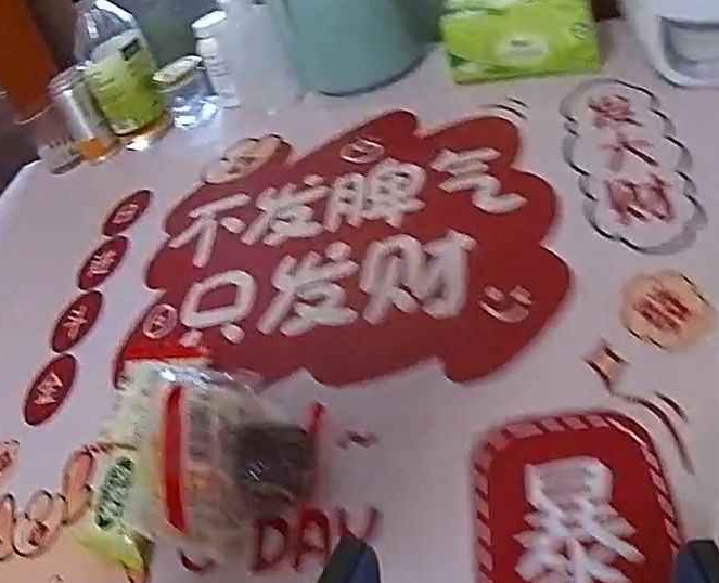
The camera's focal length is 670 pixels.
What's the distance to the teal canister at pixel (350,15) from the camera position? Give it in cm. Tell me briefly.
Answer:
56.5 cm or so.
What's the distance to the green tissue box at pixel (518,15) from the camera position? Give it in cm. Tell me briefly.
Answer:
52.3 cm or so.
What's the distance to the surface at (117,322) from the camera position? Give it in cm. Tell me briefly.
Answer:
49.2 cm or so.
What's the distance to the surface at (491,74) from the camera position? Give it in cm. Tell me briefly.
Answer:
55.6 cm or so.
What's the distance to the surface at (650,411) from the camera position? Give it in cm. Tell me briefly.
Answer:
30.0 cm or so.
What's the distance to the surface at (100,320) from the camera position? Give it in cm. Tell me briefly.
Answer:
50.3 cm or so.
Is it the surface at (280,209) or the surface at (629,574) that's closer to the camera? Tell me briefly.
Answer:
The surface at (629,574).
